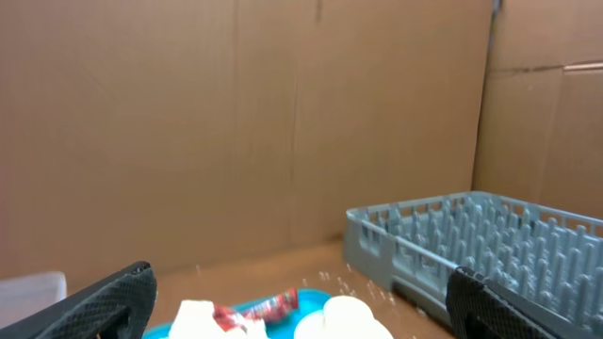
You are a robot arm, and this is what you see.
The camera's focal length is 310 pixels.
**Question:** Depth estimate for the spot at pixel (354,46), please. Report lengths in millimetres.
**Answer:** around 717 mm

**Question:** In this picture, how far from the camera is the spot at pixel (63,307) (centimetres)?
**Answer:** around 6.4 cm

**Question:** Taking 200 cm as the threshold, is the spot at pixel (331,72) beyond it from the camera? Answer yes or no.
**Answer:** no

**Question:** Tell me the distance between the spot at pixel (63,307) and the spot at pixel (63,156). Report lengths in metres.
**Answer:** around 0.551 m

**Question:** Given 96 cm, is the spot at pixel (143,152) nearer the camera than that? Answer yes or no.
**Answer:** yes

